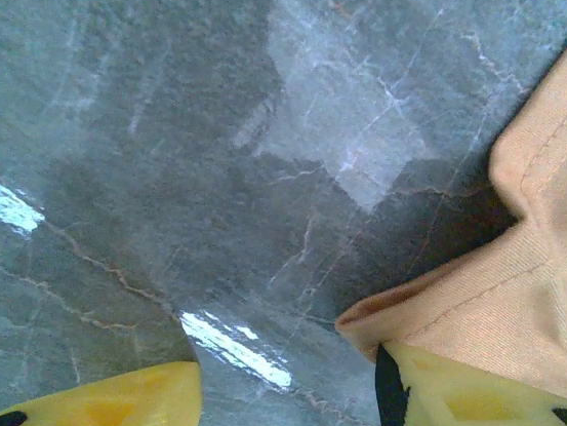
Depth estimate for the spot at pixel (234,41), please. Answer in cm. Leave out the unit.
6.8
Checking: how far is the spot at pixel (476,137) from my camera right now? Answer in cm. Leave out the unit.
8.7
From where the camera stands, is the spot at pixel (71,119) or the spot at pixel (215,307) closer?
spot at pixel (71,119)
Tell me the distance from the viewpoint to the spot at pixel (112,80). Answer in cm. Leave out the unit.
6.6
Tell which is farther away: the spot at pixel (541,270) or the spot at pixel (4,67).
spot at pixel (541,270)
